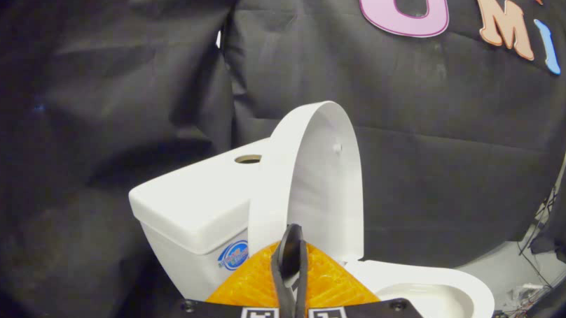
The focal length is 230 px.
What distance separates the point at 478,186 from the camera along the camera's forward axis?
21.15 inches

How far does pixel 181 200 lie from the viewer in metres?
0.19

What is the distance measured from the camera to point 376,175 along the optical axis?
612 mm

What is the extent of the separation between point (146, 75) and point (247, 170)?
0.818ft

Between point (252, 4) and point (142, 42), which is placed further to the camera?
point (252, 4)

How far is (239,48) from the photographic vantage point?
1.797 feet

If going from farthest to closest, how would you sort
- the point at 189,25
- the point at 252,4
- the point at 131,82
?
the point at 252,4, the point at 189,25, the point at 131,82

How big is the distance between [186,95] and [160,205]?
0.997 feet

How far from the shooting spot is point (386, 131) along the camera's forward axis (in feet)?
1.86

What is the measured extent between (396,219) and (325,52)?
2.002 ft

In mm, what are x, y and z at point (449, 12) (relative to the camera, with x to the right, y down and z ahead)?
(462, -484, 380)

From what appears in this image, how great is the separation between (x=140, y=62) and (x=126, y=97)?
7.6 cm

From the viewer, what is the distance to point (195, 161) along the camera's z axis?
1.386 ft

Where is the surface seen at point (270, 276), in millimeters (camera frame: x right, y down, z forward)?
(-7, 66, 98)

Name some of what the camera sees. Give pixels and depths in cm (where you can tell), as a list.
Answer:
- toilet lid [327, 176]
- open bowl [439, 302]
- tank [194, 211]: 17.3 cm

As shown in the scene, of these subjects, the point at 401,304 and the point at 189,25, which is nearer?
the point at 401,304

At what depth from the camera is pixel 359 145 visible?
0.60m

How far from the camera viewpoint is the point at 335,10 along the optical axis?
0.49 metres
